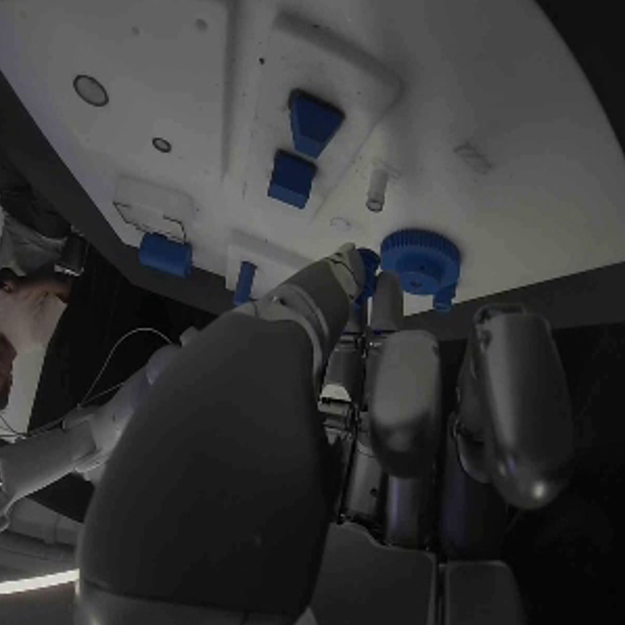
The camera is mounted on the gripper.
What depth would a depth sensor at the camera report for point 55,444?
Approximately 0.390m
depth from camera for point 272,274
Approximately 0.281m
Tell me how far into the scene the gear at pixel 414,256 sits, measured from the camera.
Approximately 0.179m
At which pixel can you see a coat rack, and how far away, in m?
No coat rack in view, so I can't say.
